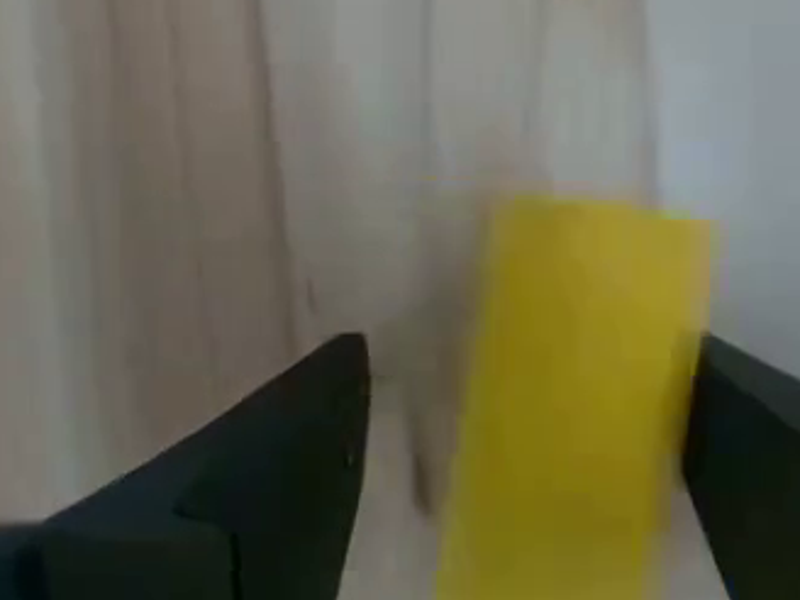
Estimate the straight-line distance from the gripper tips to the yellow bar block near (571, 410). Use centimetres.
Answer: 1.4 cm.
